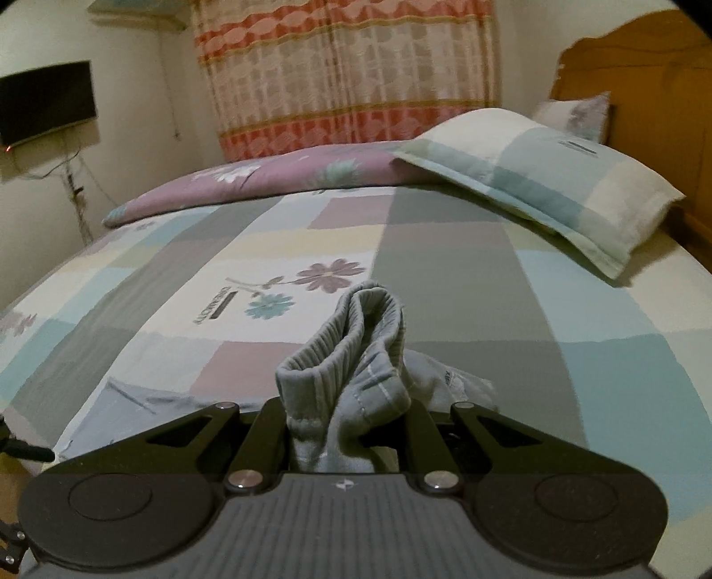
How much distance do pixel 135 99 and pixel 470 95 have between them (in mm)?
2472

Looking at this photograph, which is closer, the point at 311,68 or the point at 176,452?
the point at 176,452

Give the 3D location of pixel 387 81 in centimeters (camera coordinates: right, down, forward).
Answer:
(30.7, -164.2, 201.8)

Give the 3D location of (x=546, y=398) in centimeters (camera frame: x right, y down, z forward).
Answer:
(19.2, 8.9, 26.7)

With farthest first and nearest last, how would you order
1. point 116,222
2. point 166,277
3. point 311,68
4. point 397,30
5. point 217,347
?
point 311,68 > point 397,30 > point 116,222 > point 166,277 > point 217,347

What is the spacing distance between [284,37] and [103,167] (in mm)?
1619

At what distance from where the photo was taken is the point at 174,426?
0.073 meters

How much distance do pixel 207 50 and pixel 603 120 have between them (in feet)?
9.237

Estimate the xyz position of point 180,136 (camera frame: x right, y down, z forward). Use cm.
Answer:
(-140.3, -142.3, 228.7)

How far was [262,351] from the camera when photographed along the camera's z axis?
0.394 m

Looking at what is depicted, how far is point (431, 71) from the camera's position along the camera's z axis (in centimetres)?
191.0

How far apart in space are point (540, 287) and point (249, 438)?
462 millimetres

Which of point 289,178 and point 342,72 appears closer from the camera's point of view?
point 289,178

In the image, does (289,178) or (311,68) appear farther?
(311,68)

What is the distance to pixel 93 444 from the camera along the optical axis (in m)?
0.269

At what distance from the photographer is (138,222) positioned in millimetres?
1133

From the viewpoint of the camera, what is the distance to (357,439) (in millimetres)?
86

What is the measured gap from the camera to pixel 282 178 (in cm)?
99.1

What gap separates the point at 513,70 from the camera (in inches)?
70.38

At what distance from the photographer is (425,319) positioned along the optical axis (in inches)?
15.80

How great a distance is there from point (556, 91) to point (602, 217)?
1346 mm

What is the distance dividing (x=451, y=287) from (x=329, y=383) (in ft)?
1.283

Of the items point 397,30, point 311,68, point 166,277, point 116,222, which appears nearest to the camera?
point 166,277
